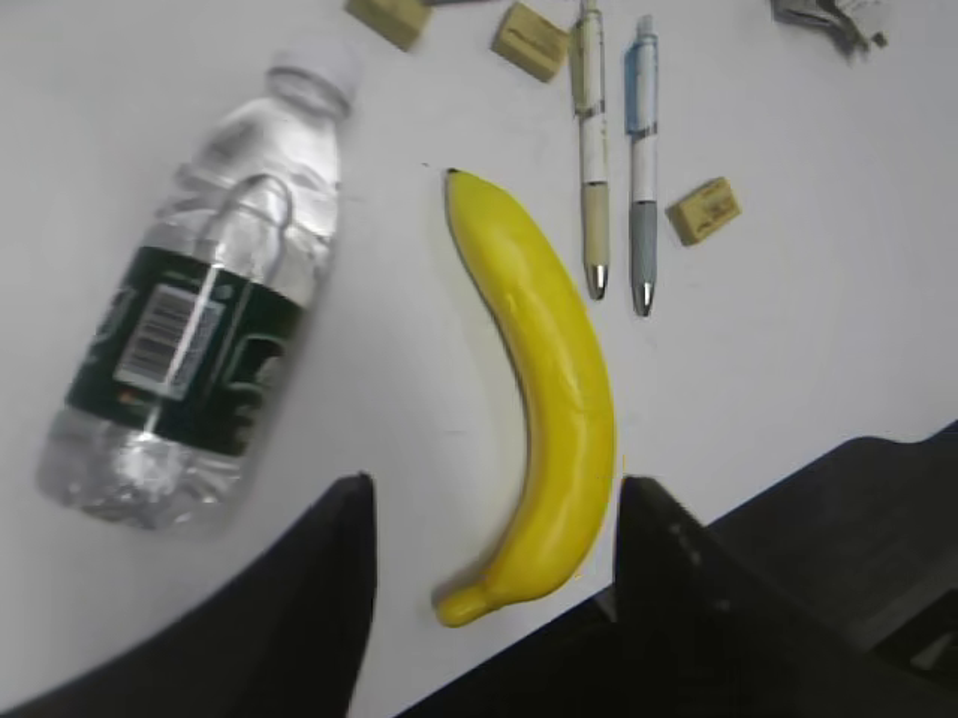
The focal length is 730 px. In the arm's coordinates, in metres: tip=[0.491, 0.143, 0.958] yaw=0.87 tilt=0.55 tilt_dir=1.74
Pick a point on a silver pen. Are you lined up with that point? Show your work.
Silver pen: at (644, 53)
Going straight down, the gripper lands at: (317, 438)
Gap right in the picture ≈ 0.150 m
Gap up in the picture ≈ 0.177 m
Picture right, in the arm's axes = (cos(yaw), sin(yaw)) = (cos(0.87), sin(0.87)) = (0.645, 0.764)
Picture up, in the arm's axes = (-sin(yaw), cos(yaw)) = (-0.764, 0.645)
Move = gap right × picture right + gap up × picture up = 0.150 × (0.645, 0.764) + 0.177 × (-0.764, 0.645) = (-0.038, 0.229) m
Target = tip + move = (0.491, 0.143) + (-0.038, 0.229) = (0.453, 0.372) m
Distance to move = √((-0.038)² + 0.229²) = 0.232 m
Lined up (within 0.02 m)? 0.232 ≥ 0.02, so no
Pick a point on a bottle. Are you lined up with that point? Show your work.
Bottle: at (151, 433)
Going straight down, the gripper lands at: (317, 438)
Gap right in the picture ≈ -0.057 m
Gap up in the picture ≈ 0.008 m
Picture right, in the arm's axes = (cos(yaw), sin(yaw)) = (cos(0.87), sin(0.87)) = (0.645, 0.764)
Picture up, in the arm's axes = (-sin(yaw), cos(yaw)) = (-0.764, 0.645)
Move = gap right × picture right + gap up × picture up = -0.057 × (0.645, 0.764) + 0.008 × (-0.764, 0.645) = (-0.043, -0.038) m
Target = tip + move = (0.491, 0.143) + (-0.043, -0.038) = (0.448, 0.105) m
Distance to move = √((-0.043)² + (-0.038)²) = 0.057 m
Lined up (within 0.02 m)? 0.057 ≥ 0.02, so no
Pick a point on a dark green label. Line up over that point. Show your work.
Dark green label: at (184, 358)
Going straight down, the gripper lands at: (317, 438)
Gap right in the picture ≈ -0.048 m
Gap up in the picture ≈ 0.031 m
Picture right, in the arm's axes = (cos(yaw), sin(yaw)) = (cos(0.87), sin(0.87)) = (0.645, 0.764)
Picture up, in the arm's axes = (-sin(yaw), cos(yaw)) = (-0.764, 0.645)
Move = gap right × picture right + gap up × picture up = -0.048 × (0.645, 0.764) + 0.031 × (-0.764, 0.645) = (-0.055, -0.017) m
Target = tip + move = (0.491, 0.143) + (-0.055, -0.017) = (0.436, 0.126) m
Distance to move = √((-0.055)² + (-0.017)²) = 0.058 m
Lined up already (within 0.02 m)? 0.058 ≥ 0.02, so no
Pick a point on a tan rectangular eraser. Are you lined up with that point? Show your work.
Tan rectangular eraser: at (527, 41)
Going straight down, the gripper lands at: (317, 438)
Gap right in the picture ≈ 0.087 m
Gap up in the picture ≈ 0.170 m
Picture right, in the arm's axes = (cos(yaw), sin(yaw)) = (cos(0.87), sin(0.87)) = (0.645, 0.764)
Picture up, in the arm's axes = (-sin(yaw), cos(yaw)) = (-0.764, 0.645)
Move = gap right × picture right + gap up × picture up = 0.087 × (0.645, 0.764) + 0.170 × (-0.764, 0.645) = (-0.074, 0.176) m
Target = tip + move = (0.491, 0.143) + (-0.074, 0.176) = (0.417, 0.319) m
Distance to move = √((-0.074)² + 0.176²) = 0.191 m
Lined up (within 0.02 m)? 0.191 ≥ 0.02, so no
